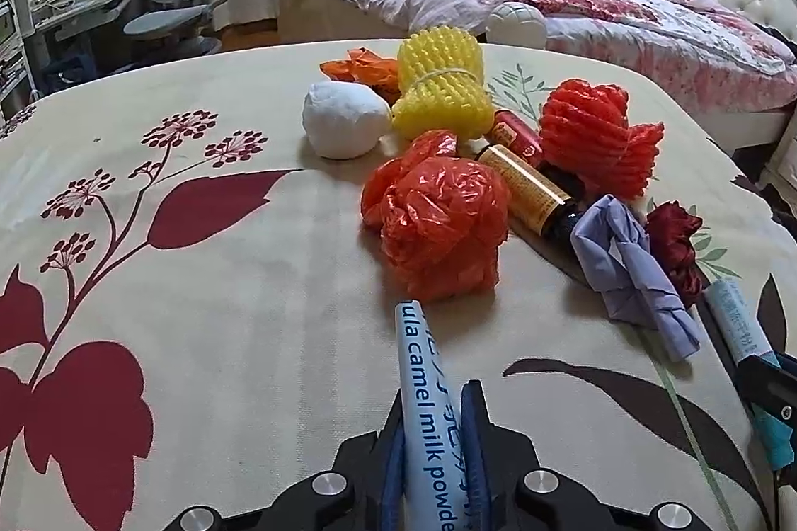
Is the orange plastic bag at (437,208) too wide relative to a 2 cm gripper opening?
Answer:
Yes.
What camera-frame translation would place the lilac paper at (610,241) exactly where the orange plastic bag at (437,208) is (left/right, up/down, forward/back)?
Answer:
Left 7.4 cm, up 0.6 cm, back 3.0 cm.
